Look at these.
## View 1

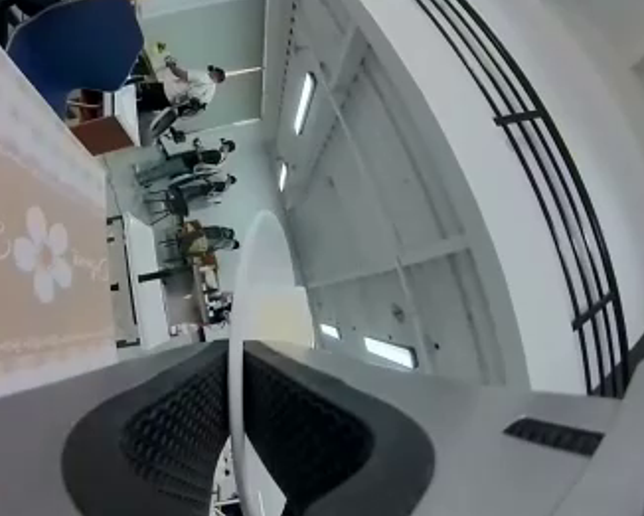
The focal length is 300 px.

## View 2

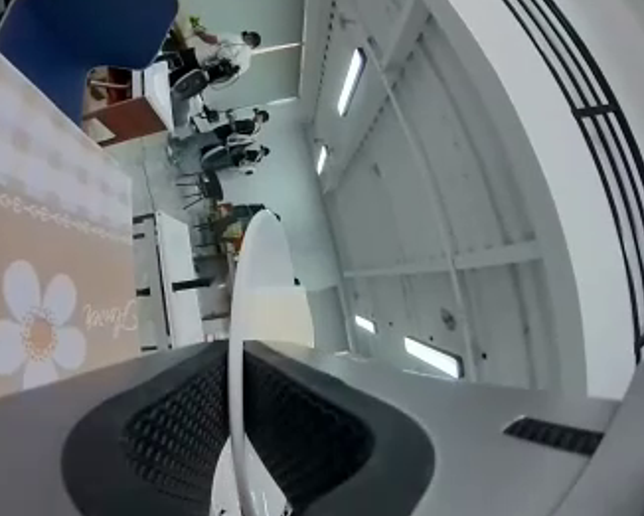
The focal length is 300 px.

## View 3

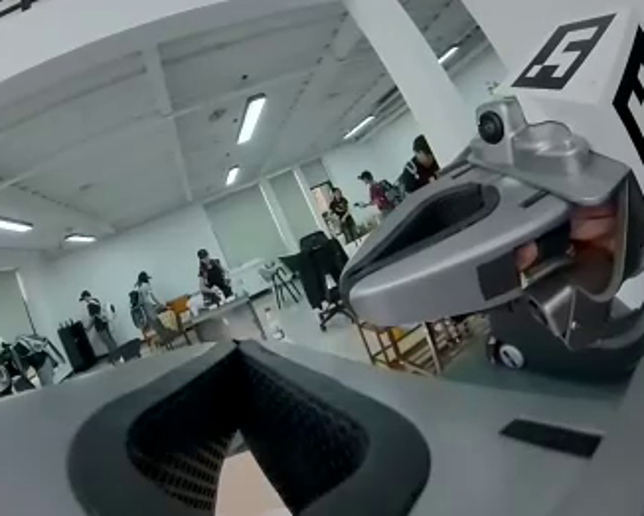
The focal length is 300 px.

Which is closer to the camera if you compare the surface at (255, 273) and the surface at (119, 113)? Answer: the surface at (119, 113)
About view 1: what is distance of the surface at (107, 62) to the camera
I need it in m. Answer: 0.77 m
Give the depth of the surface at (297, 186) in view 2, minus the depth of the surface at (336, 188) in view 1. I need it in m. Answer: 0.66 m
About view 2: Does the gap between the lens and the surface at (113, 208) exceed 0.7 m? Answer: no
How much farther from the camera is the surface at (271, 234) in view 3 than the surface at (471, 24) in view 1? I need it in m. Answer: 2.49 m
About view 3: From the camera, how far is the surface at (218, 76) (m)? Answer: 2.19 m
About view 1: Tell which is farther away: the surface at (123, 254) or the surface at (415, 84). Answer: the surface at (415, 84)
